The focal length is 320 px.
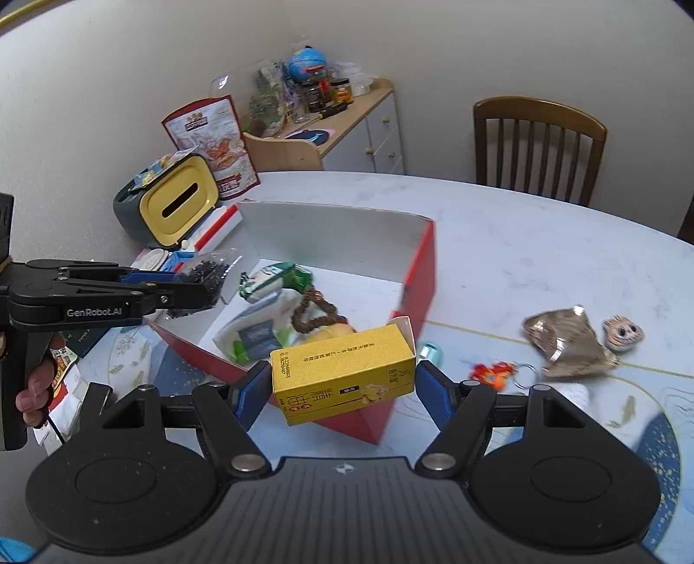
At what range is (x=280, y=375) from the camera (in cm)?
13.1

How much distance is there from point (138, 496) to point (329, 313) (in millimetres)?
346

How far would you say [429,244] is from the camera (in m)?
0.312

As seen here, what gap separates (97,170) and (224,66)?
0.478 metres

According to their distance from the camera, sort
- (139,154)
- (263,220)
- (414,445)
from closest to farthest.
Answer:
(414,445)
(263,220)
(139,154)

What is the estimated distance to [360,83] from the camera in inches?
36.14

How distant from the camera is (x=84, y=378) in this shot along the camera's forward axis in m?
0.402

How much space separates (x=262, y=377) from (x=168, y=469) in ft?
0.234

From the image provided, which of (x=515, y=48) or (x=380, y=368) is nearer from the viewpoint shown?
(x=380, y=368)

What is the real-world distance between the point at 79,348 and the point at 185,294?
0.435 m

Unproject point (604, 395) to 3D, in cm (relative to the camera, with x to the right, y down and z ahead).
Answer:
(27.7, 11.4, 24.5)

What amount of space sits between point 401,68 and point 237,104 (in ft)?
1.935

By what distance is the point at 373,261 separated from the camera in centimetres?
39.8

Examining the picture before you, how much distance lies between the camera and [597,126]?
0.640 m

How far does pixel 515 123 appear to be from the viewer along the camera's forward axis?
832 mm

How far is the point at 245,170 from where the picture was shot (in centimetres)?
63.9

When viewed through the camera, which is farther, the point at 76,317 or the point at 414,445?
the point at 414,445

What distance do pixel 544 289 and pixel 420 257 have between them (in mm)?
197

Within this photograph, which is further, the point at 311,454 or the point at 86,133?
the point at 86,133

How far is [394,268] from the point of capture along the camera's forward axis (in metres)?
0.390

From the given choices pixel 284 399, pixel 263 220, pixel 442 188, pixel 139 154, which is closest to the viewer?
pixel 284 399

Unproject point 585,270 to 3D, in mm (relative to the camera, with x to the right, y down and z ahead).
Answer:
(333, -25, 354)

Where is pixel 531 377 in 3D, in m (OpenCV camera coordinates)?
(0.195, 0.092, 0.287)
